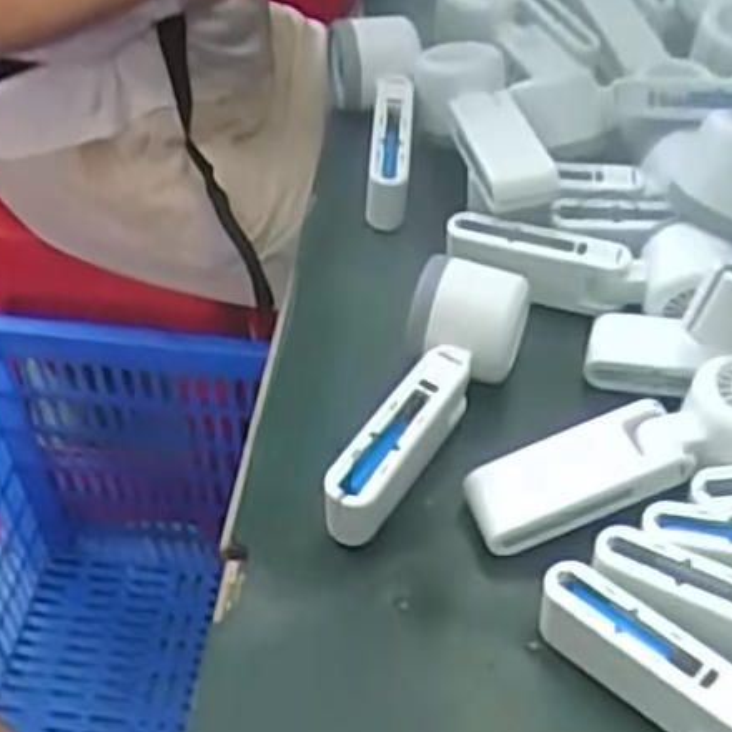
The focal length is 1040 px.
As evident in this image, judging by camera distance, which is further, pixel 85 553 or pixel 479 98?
pixel 85 553

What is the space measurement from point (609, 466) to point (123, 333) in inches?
25.99

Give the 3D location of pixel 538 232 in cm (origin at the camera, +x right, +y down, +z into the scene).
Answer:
(9.7, -7.5, 58.5)

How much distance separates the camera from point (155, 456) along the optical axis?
3.862 feet

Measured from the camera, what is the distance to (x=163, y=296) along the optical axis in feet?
3.352

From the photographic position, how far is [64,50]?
34.33 inches

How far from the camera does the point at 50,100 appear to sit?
2.876 ft

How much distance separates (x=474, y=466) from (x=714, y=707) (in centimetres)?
15.7

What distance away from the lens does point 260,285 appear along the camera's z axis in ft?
3.261

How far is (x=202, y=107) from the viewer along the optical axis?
100.2 cm

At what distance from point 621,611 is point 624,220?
0.856 ft

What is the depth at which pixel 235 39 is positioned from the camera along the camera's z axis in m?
0.945

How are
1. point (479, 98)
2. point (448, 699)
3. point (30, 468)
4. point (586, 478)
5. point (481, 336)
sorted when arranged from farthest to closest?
point (30, 468) → point (479, 98) → point (481, 336) → point (586, 478) → point (448, 699)

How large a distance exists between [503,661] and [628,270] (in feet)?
0.757

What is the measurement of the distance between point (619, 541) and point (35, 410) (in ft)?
2.657

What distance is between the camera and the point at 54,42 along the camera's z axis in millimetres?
843

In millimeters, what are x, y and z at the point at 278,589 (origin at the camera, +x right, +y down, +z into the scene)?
(-39, 101, 470)

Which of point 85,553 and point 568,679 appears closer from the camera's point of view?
point 568,679

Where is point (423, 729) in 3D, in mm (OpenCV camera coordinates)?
(23, 148, 420)

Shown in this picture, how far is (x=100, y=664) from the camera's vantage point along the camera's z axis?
1.243 metres

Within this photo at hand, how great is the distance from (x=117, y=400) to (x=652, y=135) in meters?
0.663

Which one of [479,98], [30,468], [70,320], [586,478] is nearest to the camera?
[586,478]
